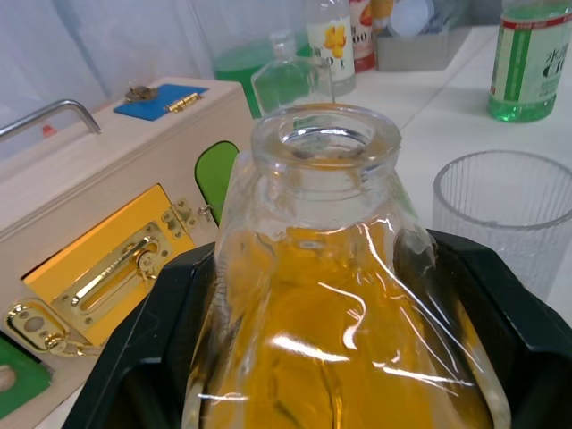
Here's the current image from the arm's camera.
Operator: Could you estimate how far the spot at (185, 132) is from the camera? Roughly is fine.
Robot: Seen from the camera, the spot at (185, 132) lies at a depth of 0.27 meters.
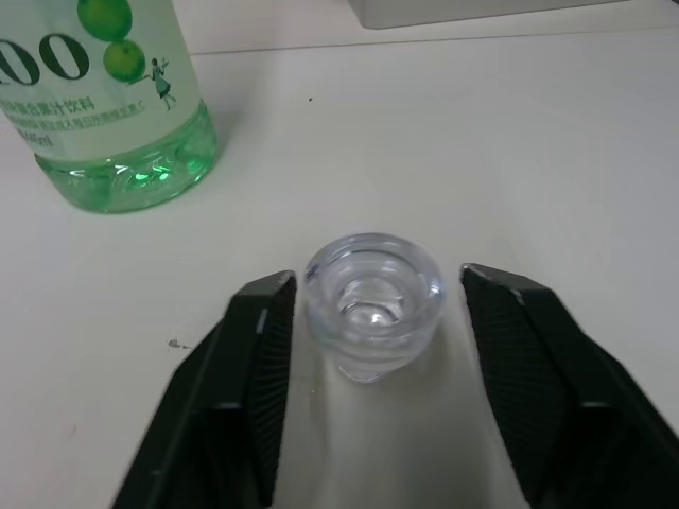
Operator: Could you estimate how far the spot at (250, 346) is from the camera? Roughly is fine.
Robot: Seen from the camera, the spot at (250, 346) lies at a depth of 0.07 meters.
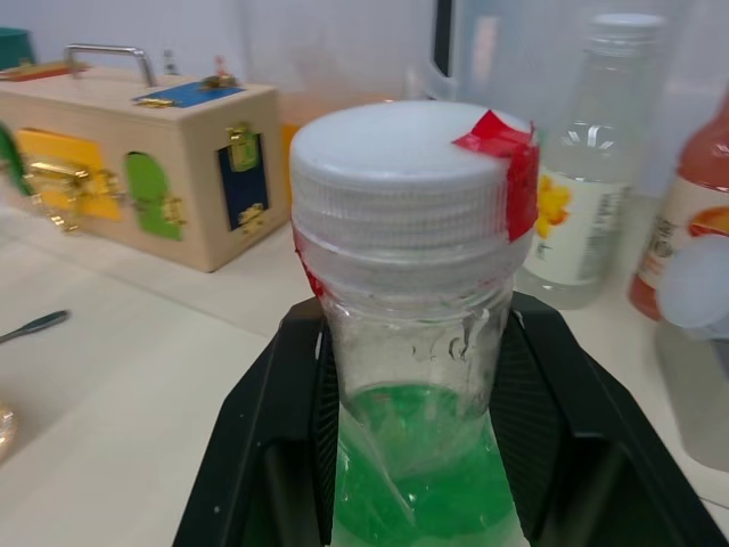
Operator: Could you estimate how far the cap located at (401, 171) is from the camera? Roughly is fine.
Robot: Seen from the camera, the cap located at (401, 171) lies at a depth of 0.06 meters.
